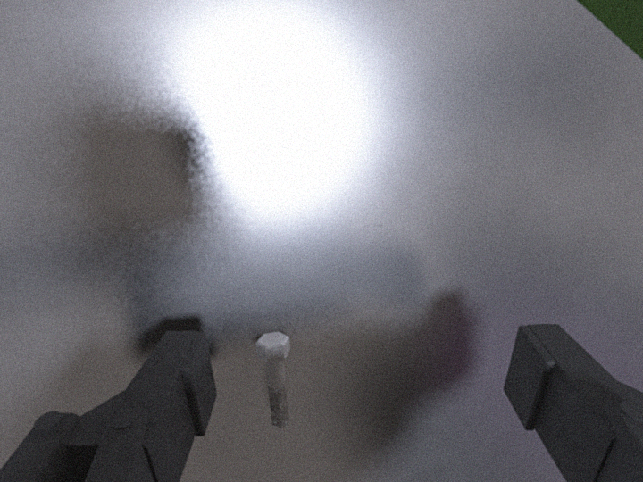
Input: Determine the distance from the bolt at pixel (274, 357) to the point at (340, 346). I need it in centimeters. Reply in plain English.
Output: Straight line: 2.7 cm.
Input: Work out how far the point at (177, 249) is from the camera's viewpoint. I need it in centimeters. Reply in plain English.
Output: Around 11.4 cm.
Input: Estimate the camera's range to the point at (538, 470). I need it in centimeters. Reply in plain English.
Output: Maybe 17.6 cm.
